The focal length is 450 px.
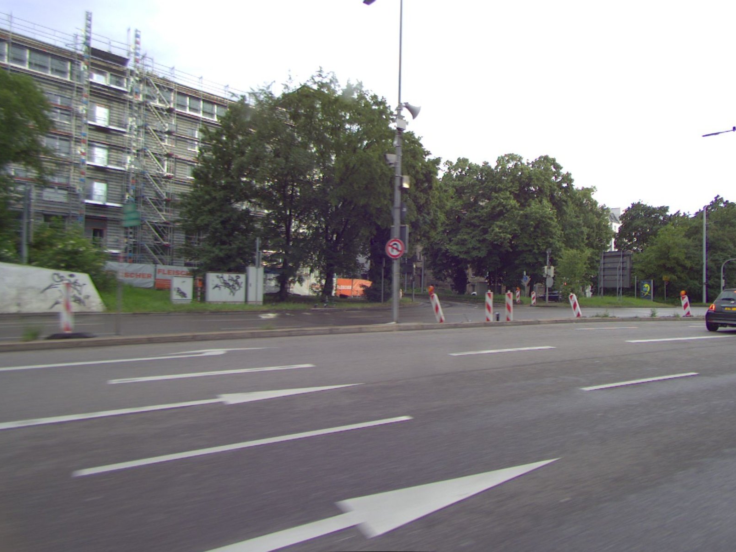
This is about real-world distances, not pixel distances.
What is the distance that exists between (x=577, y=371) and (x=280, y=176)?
2438 cm

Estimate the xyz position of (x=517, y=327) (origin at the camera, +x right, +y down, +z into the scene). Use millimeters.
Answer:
(4592, 1506, 13734)

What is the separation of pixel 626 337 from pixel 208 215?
23.9 meters

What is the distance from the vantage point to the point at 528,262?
48.6 meters

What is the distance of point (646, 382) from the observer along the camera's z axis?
6586 millimetres

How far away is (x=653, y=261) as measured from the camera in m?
59.6

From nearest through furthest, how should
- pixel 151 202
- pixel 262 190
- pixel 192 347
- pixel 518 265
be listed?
1. pixel 192 347
2. pixel 262 190
3. pixel 151 202
4. pixel 518 265

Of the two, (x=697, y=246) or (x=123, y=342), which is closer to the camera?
(x=123, y=342)

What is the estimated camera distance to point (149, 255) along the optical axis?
4229 centimetres

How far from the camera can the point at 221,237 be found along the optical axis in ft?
92.2

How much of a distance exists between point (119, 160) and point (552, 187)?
45.6 m

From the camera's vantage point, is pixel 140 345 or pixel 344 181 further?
pixel 344 181

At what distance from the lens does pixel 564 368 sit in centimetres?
741

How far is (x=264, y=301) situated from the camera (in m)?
27.4

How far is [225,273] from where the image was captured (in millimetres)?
26822

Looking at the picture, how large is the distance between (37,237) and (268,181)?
12849mm

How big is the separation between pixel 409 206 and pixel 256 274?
10538 mm

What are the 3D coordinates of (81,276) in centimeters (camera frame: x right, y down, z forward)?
(-1298, 1, 2100)

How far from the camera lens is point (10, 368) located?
6976 mm

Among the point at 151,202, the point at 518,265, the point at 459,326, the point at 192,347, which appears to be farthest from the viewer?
the point at 518,265

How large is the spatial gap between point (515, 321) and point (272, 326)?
8.92 meters

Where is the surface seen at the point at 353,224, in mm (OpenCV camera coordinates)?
(-1137, -4031, 36932)

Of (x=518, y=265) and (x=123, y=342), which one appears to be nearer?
(x=123, y=342)
